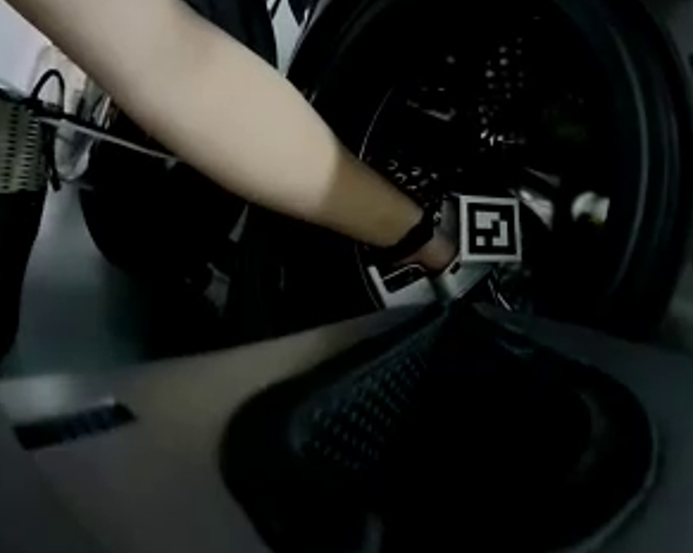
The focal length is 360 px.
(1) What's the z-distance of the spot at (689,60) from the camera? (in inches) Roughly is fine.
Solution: Approximately 4 in.
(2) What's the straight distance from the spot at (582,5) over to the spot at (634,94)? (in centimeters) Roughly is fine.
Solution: Approximately 7 cm.
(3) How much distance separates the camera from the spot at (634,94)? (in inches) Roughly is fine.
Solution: Approximately 5 in.
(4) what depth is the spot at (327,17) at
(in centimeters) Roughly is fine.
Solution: Approximately 35 cm.
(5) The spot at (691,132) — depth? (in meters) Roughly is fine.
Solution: Approximately 0.10 m.
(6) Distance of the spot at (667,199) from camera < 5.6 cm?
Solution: No.
